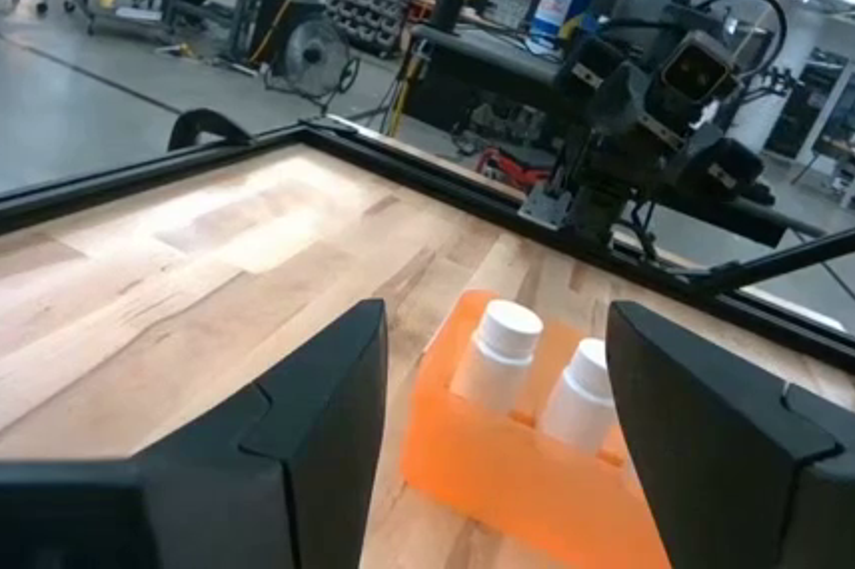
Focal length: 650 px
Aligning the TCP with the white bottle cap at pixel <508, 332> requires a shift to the right.
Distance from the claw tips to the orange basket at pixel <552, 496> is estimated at 23.1 cm.
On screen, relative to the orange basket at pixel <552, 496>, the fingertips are higher.
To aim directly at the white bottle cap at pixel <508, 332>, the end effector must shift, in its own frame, down.
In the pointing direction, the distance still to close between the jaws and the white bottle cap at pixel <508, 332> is 24.3 cm.
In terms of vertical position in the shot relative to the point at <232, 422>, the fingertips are further up.
